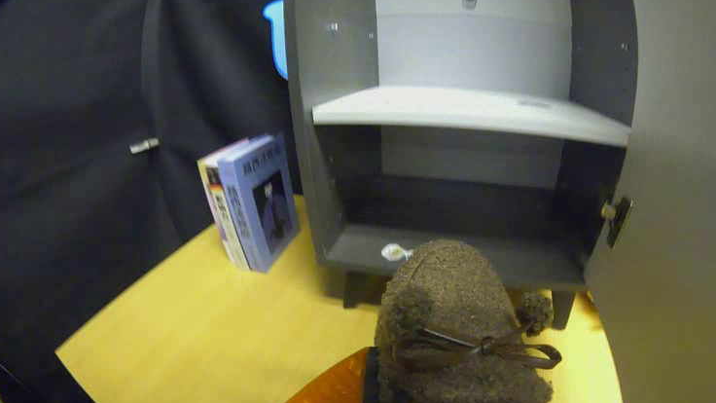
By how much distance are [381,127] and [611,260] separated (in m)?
0.450

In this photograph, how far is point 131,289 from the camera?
504 millimetres

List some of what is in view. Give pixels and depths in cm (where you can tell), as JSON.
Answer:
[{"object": "grey shoe cabinet", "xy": [459, 118], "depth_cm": 26.8}, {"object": "fuzzy brown shoe", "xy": [455, 322]}, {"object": "yellow floor", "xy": [226, 341], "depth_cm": 39.6}]

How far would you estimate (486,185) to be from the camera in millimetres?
536

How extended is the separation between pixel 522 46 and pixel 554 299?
46.4cm

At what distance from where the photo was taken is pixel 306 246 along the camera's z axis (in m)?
0.602

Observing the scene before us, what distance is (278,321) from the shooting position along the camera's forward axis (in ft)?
1.410

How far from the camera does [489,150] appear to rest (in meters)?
0.523

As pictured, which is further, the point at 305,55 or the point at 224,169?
the point at 224,169

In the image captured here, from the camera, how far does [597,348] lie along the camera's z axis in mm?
300

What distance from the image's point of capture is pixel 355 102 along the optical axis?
1.146 ft

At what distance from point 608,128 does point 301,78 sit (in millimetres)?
306

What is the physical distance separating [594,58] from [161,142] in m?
1.055

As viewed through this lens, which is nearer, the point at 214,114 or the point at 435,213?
the point at 435,213

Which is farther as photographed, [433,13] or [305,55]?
[433,13]

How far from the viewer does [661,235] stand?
155mm

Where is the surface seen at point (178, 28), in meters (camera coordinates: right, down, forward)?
(-0.522, -0.563, 0.665)

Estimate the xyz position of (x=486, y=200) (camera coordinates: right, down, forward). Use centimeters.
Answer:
(20.7, -0.4, 48.4)
